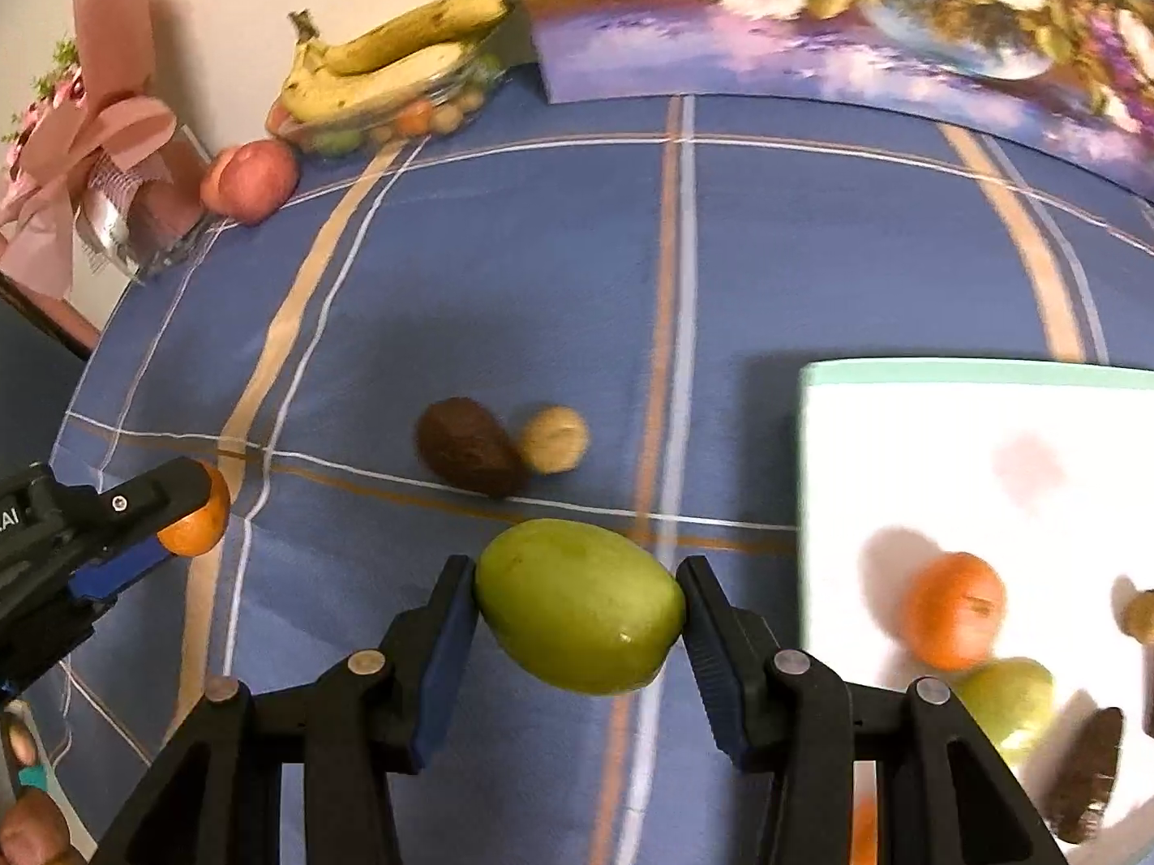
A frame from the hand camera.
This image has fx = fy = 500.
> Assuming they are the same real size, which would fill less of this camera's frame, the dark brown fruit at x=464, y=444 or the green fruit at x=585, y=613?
the dark brown fruit
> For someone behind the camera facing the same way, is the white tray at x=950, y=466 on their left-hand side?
no
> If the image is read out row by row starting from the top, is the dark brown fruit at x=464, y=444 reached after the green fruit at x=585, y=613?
no
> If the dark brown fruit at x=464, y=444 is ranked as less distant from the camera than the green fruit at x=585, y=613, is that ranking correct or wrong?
wrong
